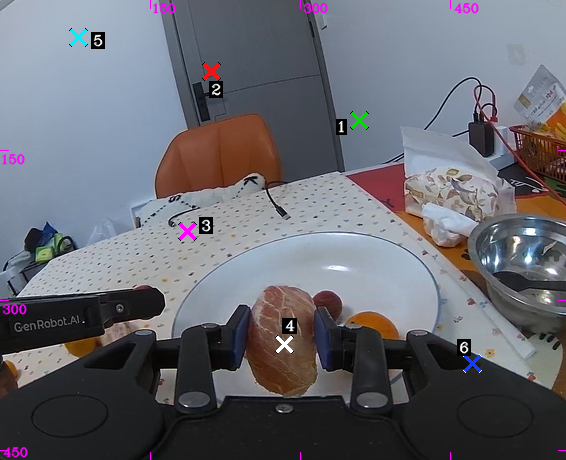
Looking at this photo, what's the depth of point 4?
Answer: 114 millimetres
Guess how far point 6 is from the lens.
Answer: 64 millimetres
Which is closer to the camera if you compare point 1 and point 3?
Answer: point 3
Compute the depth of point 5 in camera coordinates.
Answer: 1272 millimetres
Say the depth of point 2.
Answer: 1569 millimetres
